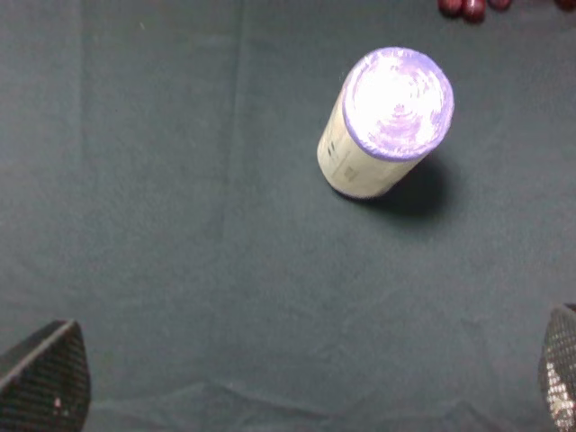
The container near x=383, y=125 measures 6 cm across.
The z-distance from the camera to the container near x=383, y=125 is 30 cm.
